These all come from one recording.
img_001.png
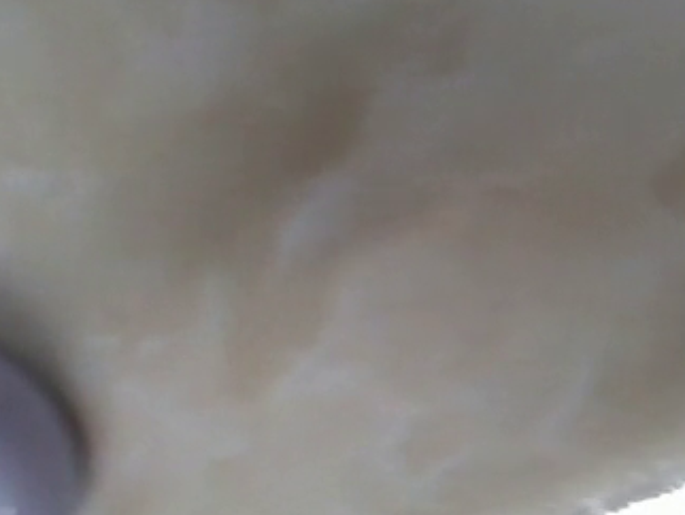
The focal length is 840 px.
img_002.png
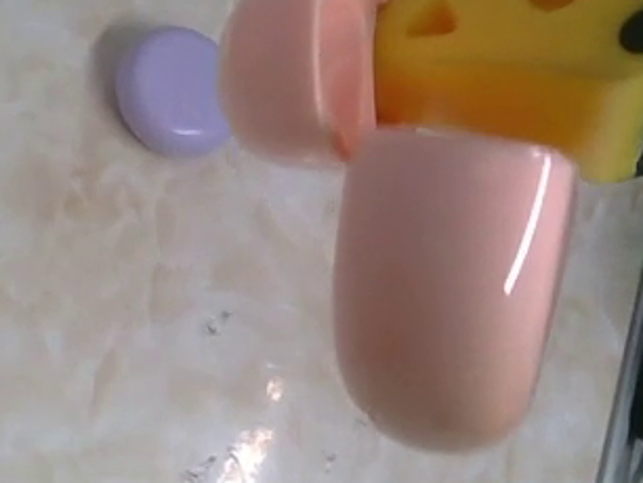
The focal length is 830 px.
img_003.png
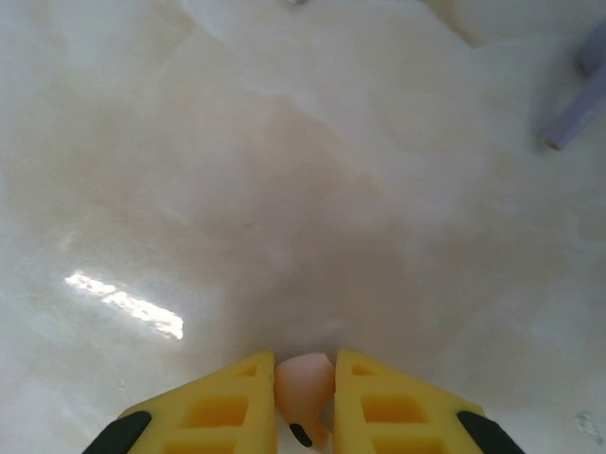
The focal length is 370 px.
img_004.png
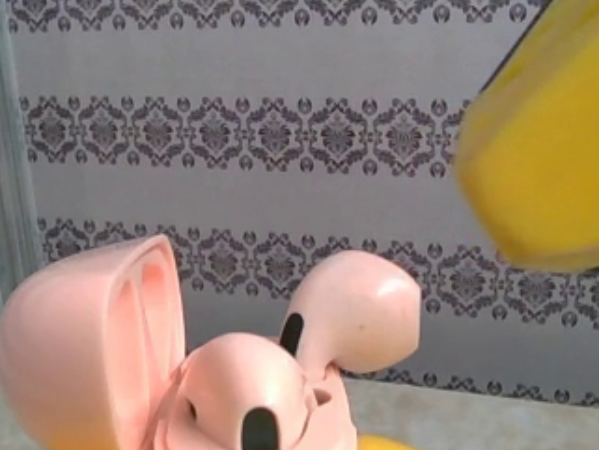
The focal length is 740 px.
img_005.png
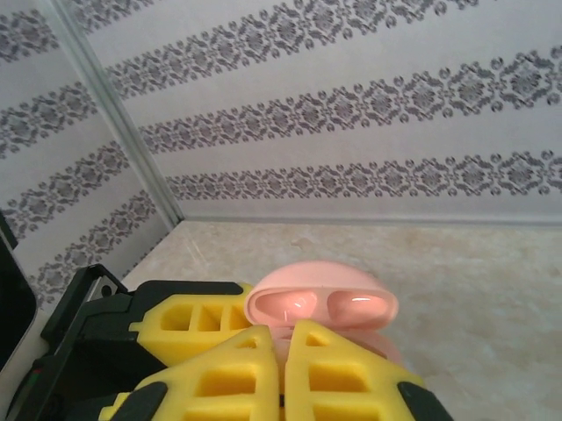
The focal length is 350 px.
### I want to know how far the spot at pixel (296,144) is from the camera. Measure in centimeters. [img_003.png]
8.6 cm

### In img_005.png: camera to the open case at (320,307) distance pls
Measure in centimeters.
10.7 cm

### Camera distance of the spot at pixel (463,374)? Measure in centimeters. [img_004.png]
71.1 cm

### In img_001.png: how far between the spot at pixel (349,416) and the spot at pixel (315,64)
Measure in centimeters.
5.2 cm

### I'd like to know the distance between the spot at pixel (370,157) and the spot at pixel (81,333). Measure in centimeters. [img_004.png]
60.6 cm

